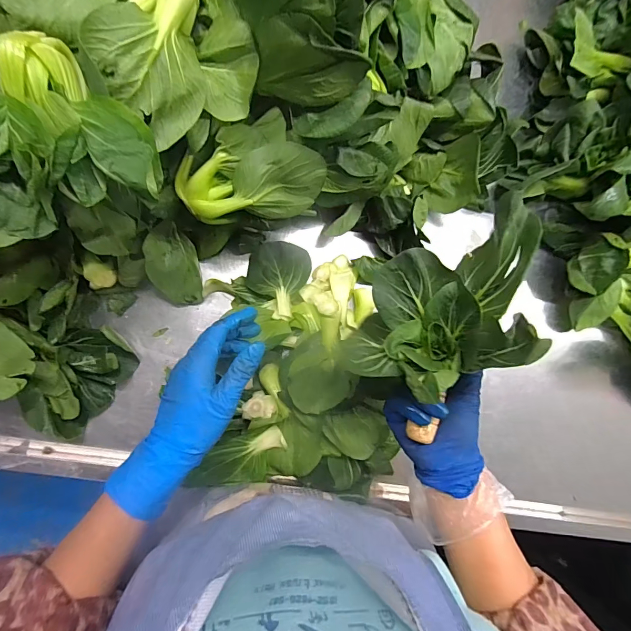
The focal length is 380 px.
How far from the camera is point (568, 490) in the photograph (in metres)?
0.54

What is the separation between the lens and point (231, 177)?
0.34 meters

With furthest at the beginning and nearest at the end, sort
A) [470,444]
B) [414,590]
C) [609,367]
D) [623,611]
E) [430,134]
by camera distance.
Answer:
1. [623,611]
2. [609,367]
3. [430,134]
4. [470,444]
5. [414,590]

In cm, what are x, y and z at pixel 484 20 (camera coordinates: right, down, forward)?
(23.0, -40.9, 53.5)

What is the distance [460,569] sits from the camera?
0.35 m

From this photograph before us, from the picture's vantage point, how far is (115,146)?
0.841 feet

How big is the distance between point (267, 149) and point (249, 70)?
0.06 m

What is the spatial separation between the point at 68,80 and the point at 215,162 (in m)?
0.12

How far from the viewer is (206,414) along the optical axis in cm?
29.1

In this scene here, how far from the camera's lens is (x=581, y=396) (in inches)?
22.27

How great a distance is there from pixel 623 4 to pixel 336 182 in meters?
0.43

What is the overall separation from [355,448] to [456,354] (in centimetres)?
18.1

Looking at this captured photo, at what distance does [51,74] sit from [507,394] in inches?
22.42

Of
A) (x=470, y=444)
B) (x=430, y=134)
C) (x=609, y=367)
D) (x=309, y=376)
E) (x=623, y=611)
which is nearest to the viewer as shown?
(x=470, y=444)

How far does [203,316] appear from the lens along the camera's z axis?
18.11 inches

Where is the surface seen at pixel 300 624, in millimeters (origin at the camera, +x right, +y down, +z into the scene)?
(-9, 165, 207)

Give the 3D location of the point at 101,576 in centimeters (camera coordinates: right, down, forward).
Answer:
(-15.7, 18.9, 26.7)

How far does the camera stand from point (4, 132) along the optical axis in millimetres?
226

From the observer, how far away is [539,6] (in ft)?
1.77

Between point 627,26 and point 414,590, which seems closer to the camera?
point 414,590

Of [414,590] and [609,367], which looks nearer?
[414,590]

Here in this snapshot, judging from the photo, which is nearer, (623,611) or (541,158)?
(541,158)

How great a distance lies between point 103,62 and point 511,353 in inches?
13.63
